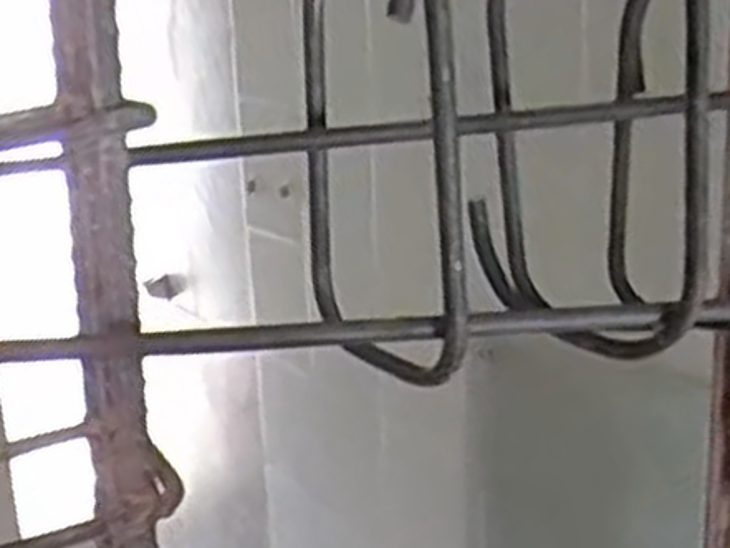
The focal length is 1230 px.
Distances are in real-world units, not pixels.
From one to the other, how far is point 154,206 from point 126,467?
180.1cm

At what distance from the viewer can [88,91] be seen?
34.9 cm

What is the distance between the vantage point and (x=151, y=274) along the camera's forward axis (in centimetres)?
225.8

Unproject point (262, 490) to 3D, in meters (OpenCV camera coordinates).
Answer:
(-0.168, 0.355, 1.979)

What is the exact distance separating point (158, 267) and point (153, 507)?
1.895 m

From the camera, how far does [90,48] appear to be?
0.346 metres

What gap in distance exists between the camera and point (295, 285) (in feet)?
5.825

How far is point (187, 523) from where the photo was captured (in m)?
2.232

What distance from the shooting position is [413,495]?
1744mm

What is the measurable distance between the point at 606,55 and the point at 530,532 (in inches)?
39.84

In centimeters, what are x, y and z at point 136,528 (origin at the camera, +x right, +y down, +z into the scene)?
(-7.2, 8.0, 37.9)

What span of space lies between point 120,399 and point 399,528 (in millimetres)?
1477

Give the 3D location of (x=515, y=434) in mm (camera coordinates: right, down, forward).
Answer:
(171, 184, 1406)

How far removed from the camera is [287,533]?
1966mm

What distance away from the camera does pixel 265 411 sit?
1.903 m

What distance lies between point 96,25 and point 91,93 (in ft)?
0.061

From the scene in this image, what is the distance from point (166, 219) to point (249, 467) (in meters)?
0.474

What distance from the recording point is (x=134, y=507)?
0.377 m
